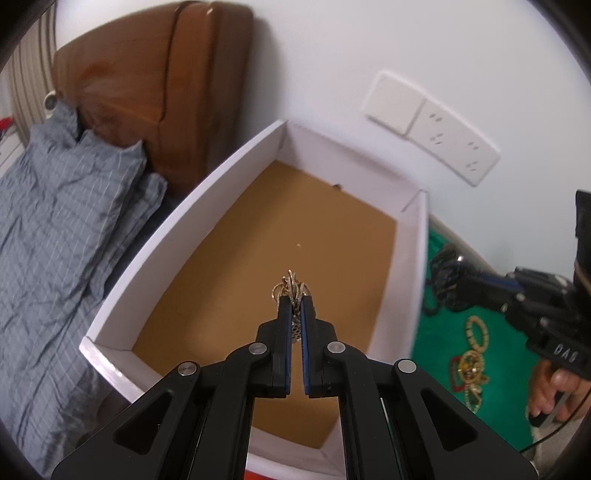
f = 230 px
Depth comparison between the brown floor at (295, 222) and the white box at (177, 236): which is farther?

the brown floor

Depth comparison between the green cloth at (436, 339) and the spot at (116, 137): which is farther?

the spot at (116, 137)

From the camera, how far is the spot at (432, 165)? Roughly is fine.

35 centimetres

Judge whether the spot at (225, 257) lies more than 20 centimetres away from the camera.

yep

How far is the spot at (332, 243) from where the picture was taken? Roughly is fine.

38 centimetres

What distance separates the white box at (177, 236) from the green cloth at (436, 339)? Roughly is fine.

45 centimetres

